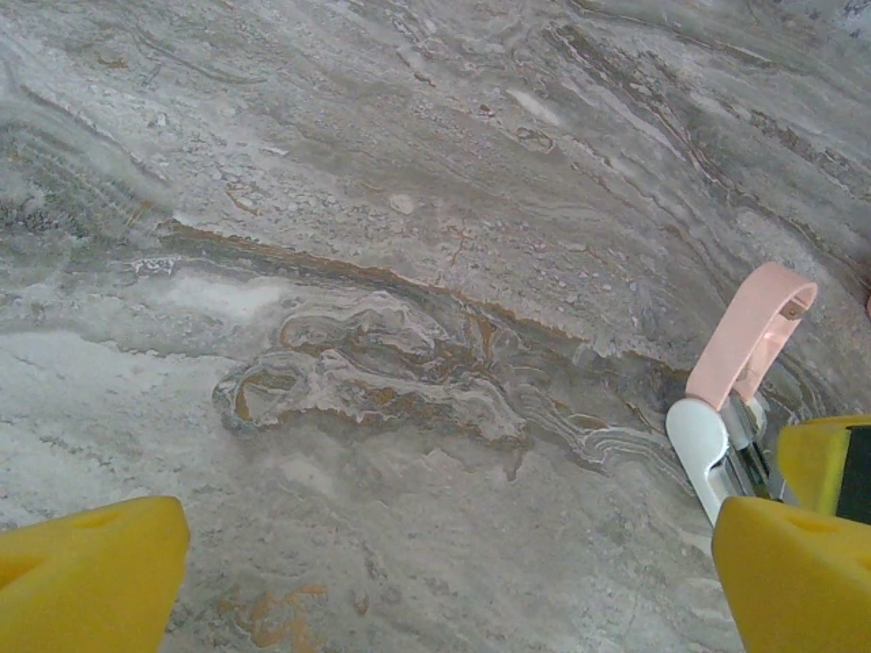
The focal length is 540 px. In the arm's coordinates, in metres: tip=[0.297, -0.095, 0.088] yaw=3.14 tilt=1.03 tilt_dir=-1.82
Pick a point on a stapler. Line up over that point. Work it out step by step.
Stapler: pixel (749, 340)
Going straight down, the gripper lands at: (355, 572)
Offset right in the image ≈ 0.125 m
Offset up in the image ≈ 0.075 m
Image right, in the arm's axes = (cos(yaw), sin(yaw)) = (cos(3.14), sin(3.14)) = (-1.000, 0.002)
Image up, in the arm's axes = (-sin(yaw), cos(yaw)) = (-0.002, -1.000)
Move = offset right * image right + offset up * image up = 0.125 * (-1.000, 0.002) + 0.075 * (-0.002, -1.000) = (-0.125, -0.075) m
New position = tip + move = (0.297, -0.095) + (-0.125, -0.075) = (0.172, -0.170) m
Length of the move = sqrt((-0.125)^2 + (-0.075)^2) = 0.146 m
Lined up already (within 0.02 m)? 0.146 >= 0.02, so no
